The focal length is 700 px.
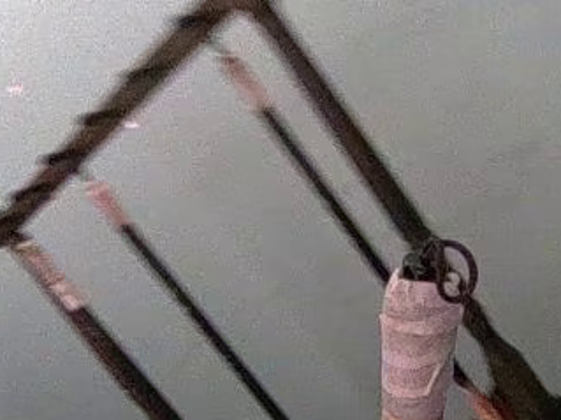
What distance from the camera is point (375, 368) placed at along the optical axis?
0.575 meters

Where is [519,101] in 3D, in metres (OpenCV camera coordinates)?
(0.146, -0.067, 0.412)

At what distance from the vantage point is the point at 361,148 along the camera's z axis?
29.1 centimetres

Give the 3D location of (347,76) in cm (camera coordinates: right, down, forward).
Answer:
(4.5, -8.8, 46.3)

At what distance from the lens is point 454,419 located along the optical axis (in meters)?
0.560

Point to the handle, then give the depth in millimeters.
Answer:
[410, 413], 126 millimeters

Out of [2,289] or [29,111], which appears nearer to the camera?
[29,111]

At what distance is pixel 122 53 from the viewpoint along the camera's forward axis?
1.804 feet

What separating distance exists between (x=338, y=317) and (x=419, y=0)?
26.5cm

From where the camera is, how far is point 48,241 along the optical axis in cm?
70.8

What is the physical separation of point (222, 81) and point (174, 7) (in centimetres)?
5.9

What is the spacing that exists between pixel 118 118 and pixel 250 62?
0.169 meters

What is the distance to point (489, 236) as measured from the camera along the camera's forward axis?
0.464 meters

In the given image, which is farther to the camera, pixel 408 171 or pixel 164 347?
pixel 164 347

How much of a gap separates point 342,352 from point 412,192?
0.175 metres

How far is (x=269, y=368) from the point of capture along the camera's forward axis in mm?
640

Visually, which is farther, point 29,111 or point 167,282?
point 29,111

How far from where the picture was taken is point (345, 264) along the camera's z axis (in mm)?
539
